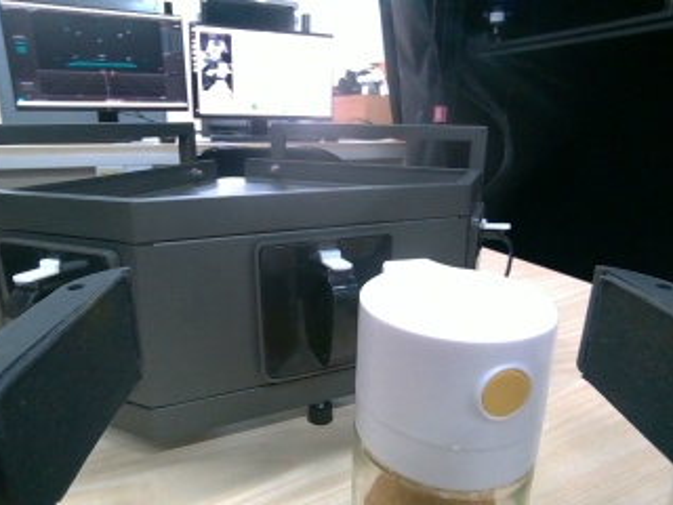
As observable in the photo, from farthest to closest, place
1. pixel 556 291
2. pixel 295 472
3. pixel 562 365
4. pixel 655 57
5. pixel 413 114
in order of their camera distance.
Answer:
pixel 413 114
pixel 655 57
pixel 556 291
pixel 562 365
pixel 295 472

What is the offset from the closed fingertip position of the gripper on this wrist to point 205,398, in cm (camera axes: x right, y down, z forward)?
(-7.0, 6.6, 11.1)

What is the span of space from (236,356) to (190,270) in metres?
0.051

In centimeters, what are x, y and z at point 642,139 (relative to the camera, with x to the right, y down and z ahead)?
(80.4, -29.7, 124.1)

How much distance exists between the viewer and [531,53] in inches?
54.40

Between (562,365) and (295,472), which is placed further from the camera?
(562,365)

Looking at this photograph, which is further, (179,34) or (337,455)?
(179,34)

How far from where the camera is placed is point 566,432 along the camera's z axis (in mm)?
263

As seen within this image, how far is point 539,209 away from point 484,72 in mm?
491

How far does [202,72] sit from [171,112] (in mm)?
203

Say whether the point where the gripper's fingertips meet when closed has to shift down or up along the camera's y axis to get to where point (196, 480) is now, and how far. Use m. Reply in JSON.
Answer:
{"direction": "down", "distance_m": 0.098}

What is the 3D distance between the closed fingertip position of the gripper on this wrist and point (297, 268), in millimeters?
120

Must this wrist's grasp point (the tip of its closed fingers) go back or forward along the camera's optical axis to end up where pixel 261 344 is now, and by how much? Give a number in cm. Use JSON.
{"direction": "forward", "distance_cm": 11.8}

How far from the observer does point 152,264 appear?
7.92 inches

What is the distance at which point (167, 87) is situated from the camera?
173.4 centimetres

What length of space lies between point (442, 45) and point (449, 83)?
0.118 metres

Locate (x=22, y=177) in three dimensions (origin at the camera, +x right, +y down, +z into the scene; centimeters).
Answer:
(-94.4, -22.4, 130.8)

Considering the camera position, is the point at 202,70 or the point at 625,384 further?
the point at 202,70

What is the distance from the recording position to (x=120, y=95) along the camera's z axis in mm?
1667

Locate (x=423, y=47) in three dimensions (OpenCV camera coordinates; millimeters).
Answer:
(280, -664, 1490)

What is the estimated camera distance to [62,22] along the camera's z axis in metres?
1.530

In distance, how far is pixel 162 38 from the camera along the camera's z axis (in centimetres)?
168.7

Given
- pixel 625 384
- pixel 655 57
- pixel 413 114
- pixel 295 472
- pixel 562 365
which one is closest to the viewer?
pixel 625 384

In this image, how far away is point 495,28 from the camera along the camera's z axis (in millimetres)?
1470

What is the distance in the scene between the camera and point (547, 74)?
142.2 centimetres

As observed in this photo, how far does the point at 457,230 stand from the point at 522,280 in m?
0.322

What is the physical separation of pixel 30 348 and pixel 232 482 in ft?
0.563
